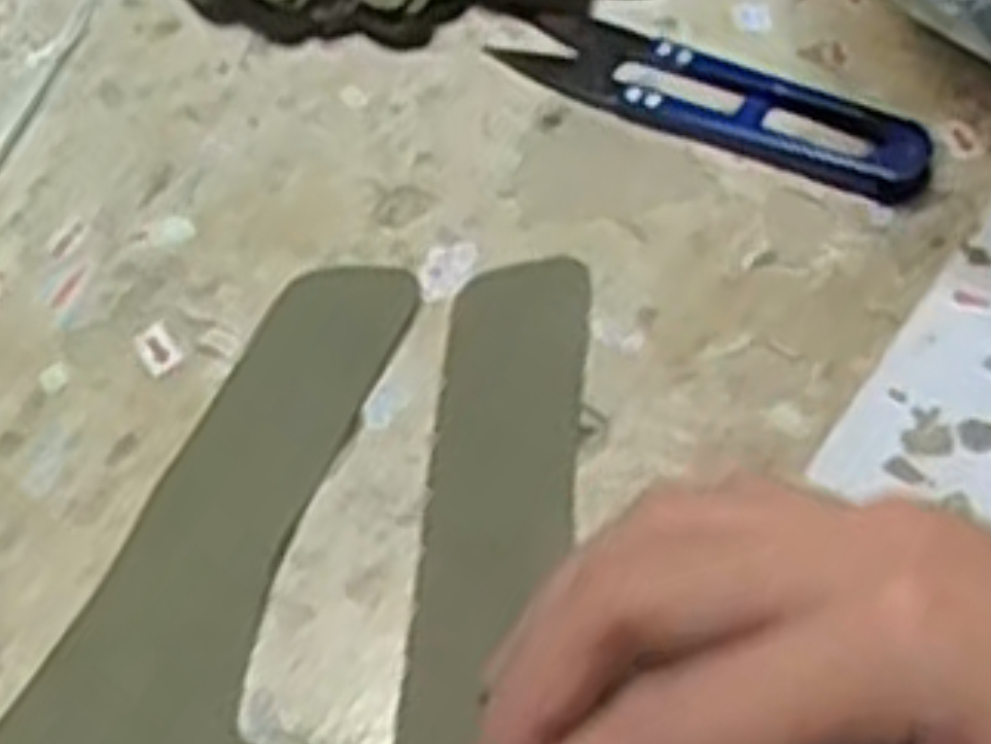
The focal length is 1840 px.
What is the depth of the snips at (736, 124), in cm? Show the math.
Edges: (489, 47), (927, 189)
Physical span ≈ 10.5 cm
Apparent span = √((927 - 489)² + (189 - 47)²) = 460 px
Distance from the camera = focal length × physical span / apparent span = 1840 × 10.5 / 460 = 42.0 cm
